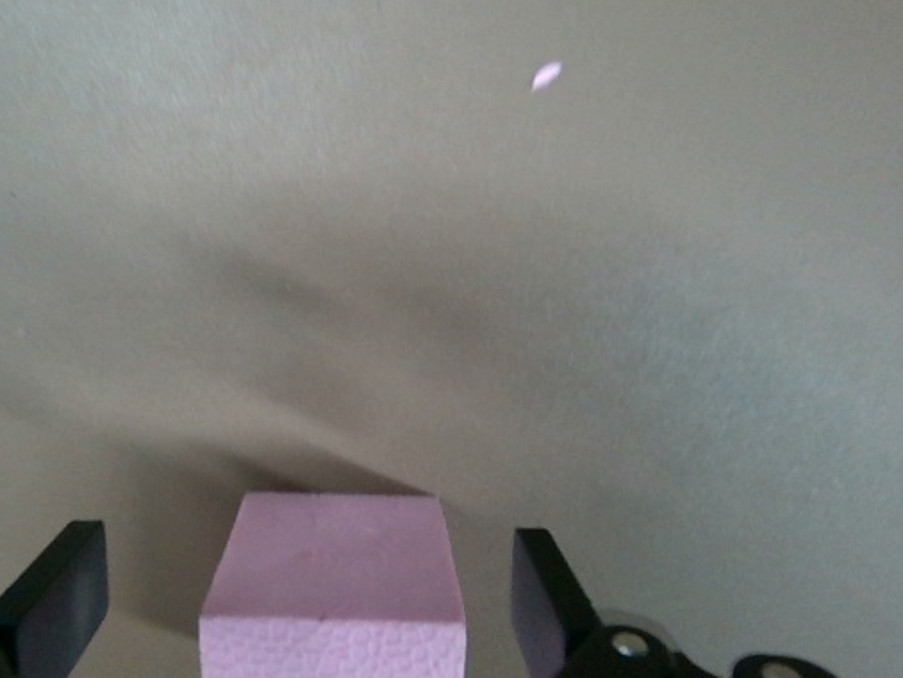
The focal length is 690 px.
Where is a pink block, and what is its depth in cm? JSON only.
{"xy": [334, 623], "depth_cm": 15.5}
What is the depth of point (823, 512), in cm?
21.5
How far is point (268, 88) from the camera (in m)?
0.192
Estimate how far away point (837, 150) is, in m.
0.194
